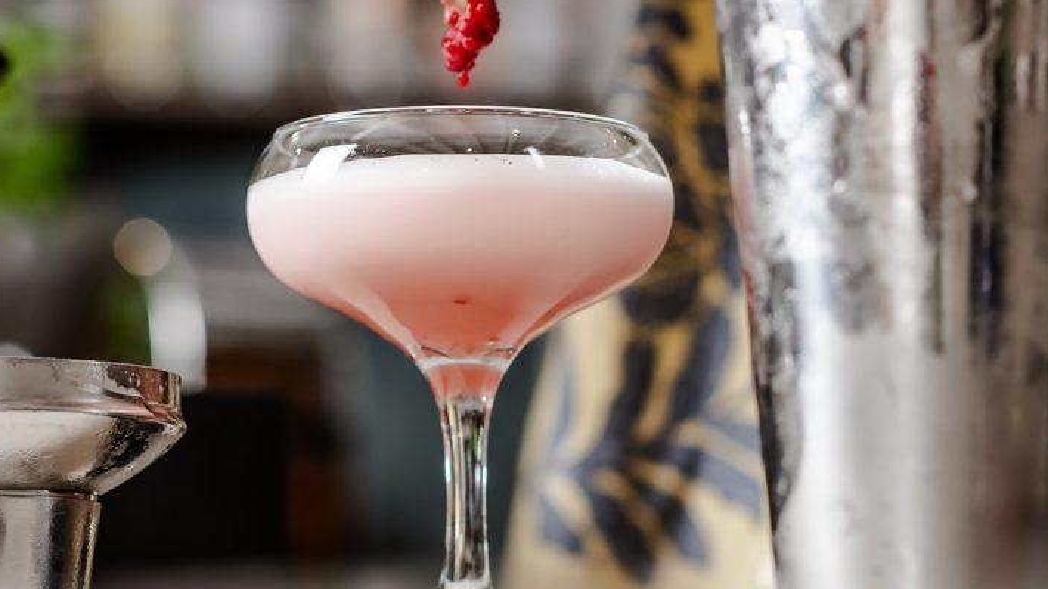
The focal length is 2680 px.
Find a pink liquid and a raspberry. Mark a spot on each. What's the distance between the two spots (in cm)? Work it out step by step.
Pink liquid: pixel (459, 241), depth ≈ 66.7 cm
Raspberry: pixel (471, 28), depth ≈ 61.6 cm
Gap in the image plane ≈ 5.1 cm
Depth gap = 66.7 - 61.6 = 5.1 cm
Distance = √(gap in the image plane² + depth gap²) = √(5.1² + 5.1²) = 7.2 cm
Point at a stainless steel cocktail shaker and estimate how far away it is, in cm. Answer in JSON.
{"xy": [921, 219], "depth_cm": 48.7}
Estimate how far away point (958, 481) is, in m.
0.481
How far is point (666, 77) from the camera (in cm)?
97.0
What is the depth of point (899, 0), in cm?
48.7
